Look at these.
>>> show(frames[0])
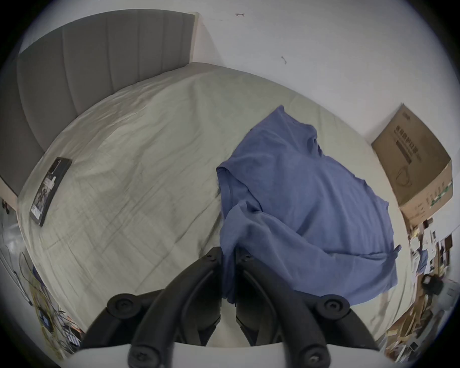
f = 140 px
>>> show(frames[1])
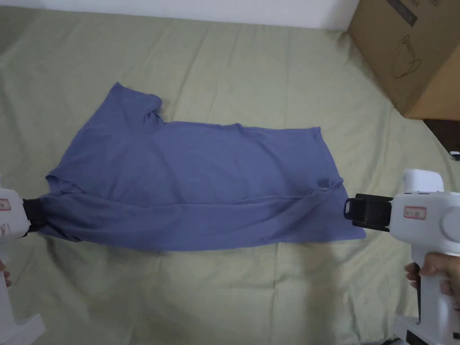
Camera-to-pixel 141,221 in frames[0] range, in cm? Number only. 16.2
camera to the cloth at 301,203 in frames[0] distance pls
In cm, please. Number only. 22.9
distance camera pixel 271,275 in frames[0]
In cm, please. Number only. 6.7
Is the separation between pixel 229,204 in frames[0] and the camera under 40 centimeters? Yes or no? Yes
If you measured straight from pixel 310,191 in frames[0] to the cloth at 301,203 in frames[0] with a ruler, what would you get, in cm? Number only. 4.2
